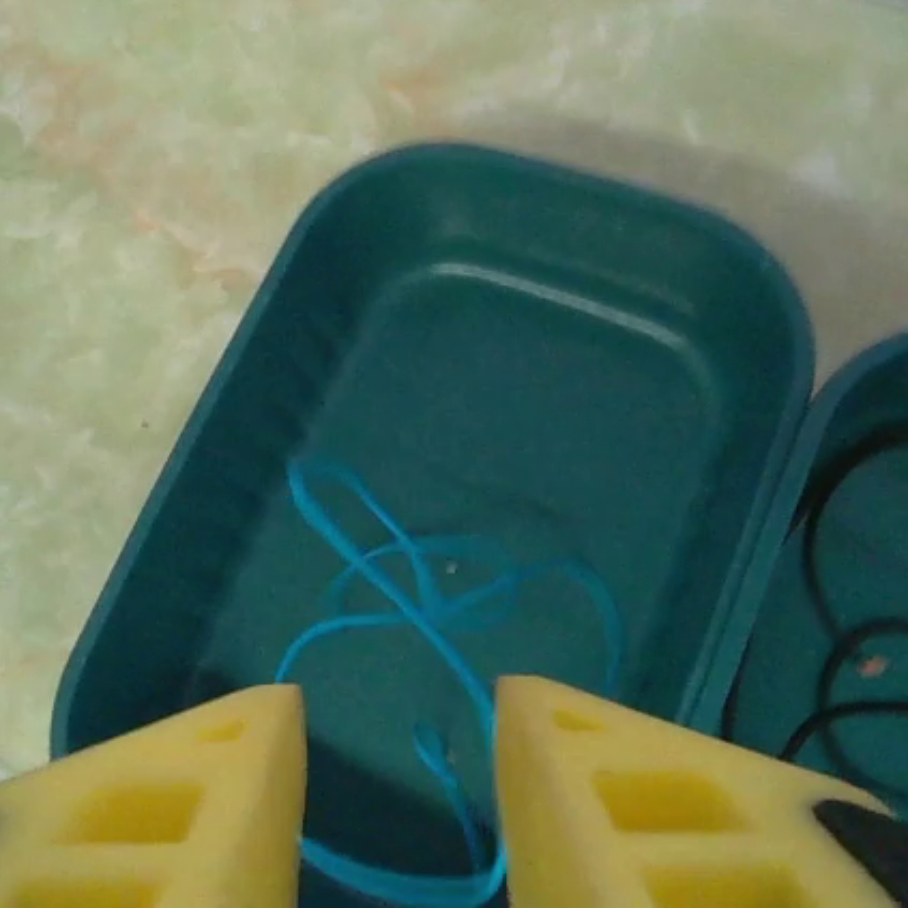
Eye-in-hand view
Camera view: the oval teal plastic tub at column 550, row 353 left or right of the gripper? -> Right.
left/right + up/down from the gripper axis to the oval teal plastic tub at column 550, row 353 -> Right 5.9 cm, then down 4.3 cm.
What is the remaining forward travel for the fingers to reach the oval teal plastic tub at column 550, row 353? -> Around 21.7 cm.
